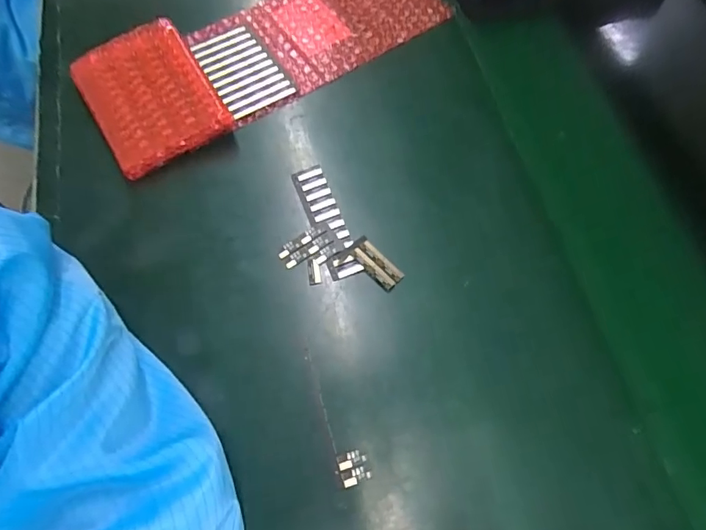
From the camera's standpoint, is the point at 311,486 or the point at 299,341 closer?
the point at 311,486

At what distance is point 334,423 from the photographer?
303mm

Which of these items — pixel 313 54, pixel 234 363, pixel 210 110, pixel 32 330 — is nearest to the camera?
pixel 32 330

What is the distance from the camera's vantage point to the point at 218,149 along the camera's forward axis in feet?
1.308

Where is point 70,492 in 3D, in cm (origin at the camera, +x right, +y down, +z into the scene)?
(-13.9, 11.2, 23.8)

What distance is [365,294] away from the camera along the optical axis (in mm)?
339

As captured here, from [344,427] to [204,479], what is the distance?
0.294ft

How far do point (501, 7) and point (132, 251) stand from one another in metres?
0.403

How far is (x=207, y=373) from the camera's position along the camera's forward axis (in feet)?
1.041

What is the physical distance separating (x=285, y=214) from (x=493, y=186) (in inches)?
6.52

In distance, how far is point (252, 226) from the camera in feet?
1.173

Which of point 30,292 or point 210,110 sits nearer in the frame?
point 30,292

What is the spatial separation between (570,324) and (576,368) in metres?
0.034

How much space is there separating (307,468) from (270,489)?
0.081 feet

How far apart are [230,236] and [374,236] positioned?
4.25 inches

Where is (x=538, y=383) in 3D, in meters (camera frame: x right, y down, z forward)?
(0.127, 0.080, 0.312)

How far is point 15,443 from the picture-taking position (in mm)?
225

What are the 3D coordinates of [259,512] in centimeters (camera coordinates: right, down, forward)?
(-5.6, 14.9, 28.5)

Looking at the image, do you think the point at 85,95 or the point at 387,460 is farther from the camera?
the point at 85,95

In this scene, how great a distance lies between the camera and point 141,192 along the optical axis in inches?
15.22

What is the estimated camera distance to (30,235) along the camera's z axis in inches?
10.02

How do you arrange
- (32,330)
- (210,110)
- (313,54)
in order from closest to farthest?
(32,330) < (210,110) < (313,54)

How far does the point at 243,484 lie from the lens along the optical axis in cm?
29.2
